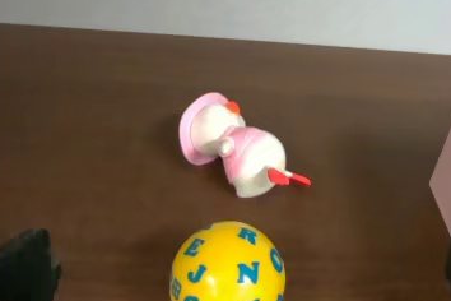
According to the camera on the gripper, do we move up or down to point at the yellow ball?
down
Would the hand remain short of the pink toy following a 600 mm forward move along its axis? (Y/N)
N
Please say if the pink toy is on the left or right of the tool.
left
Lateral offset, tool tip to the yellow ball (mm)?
15 to the left
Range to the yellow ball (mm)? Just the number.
223
